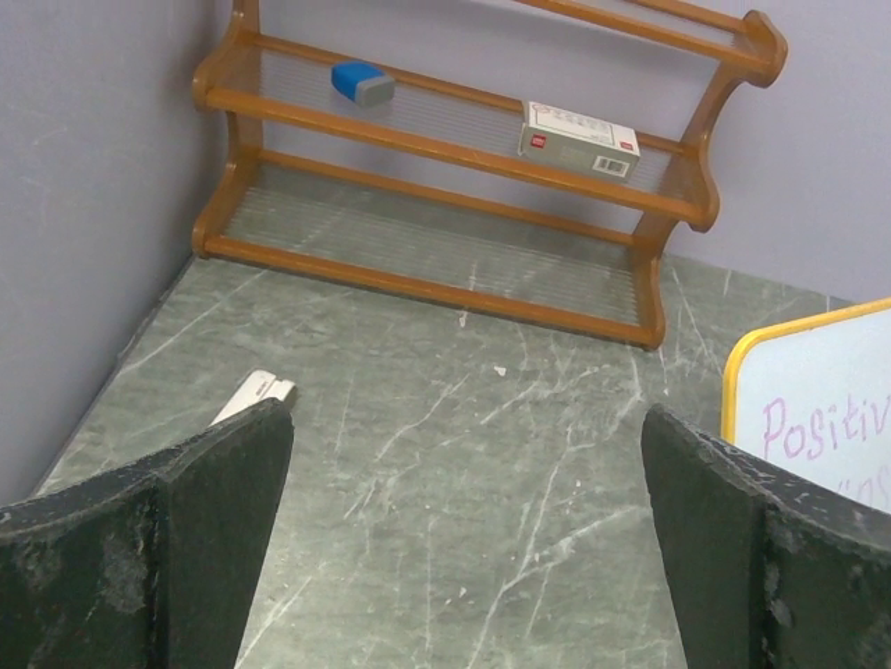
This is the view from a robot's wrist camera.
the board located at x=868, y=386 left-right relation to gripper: Right
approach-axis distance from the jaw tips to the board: 0.144 meters
